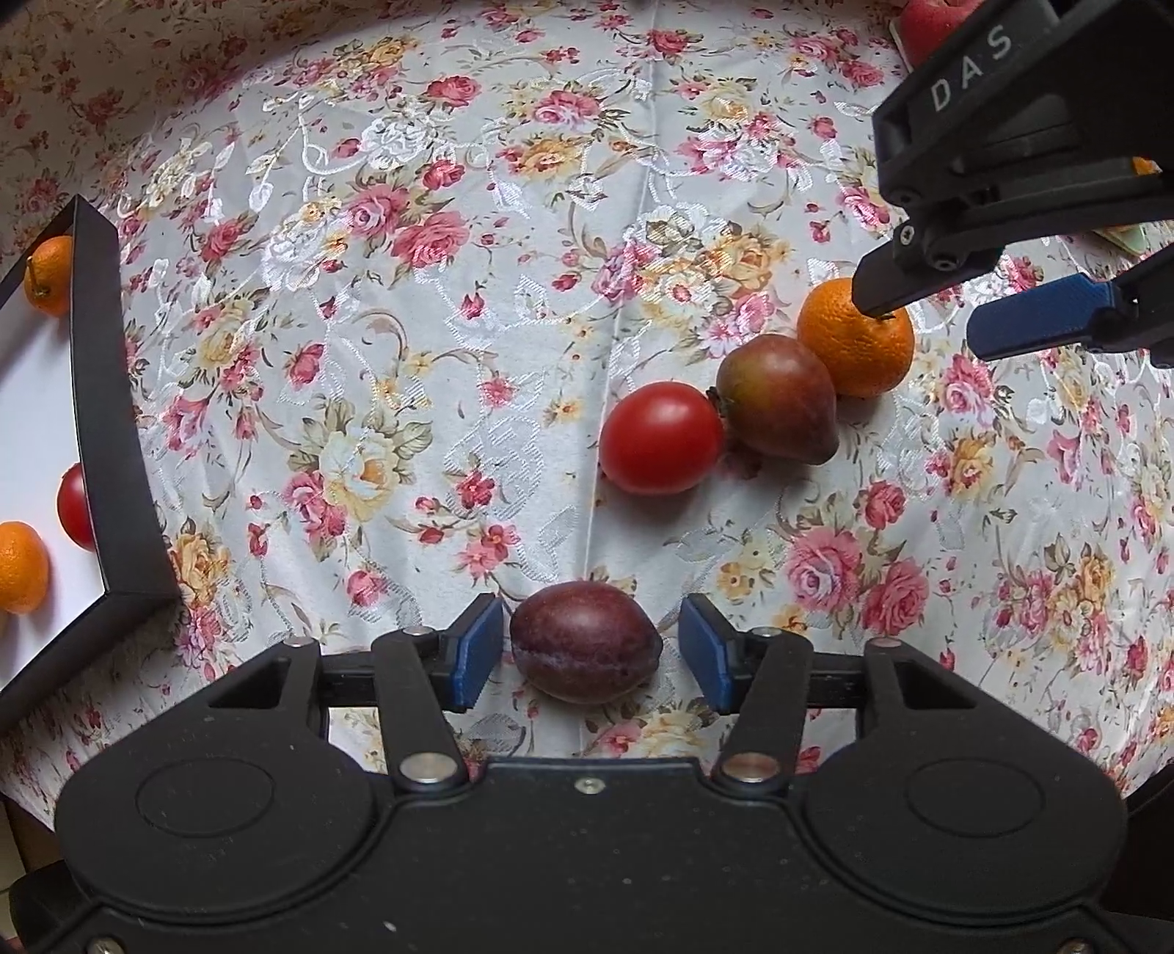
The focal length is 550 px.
If we moved the brown round fruit at (776, 395) instead of the camera, which way sideways would it need to go to be horizontally centred in the photo?
left

Which side of the plum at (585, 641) is the brown round fruit at (776, 395) on in the image, left or right?
right

Considering only the vertical axis of the image, is the plum down or up from the glossy round red tomato at (662, 439)?
down

is a 18 millimeters opening between the fingers too small for the plum? Answer yes or no.
yes

Going by the picture alone, is the brown round fruit at (776, 395) up or down from the plum? One word.
up

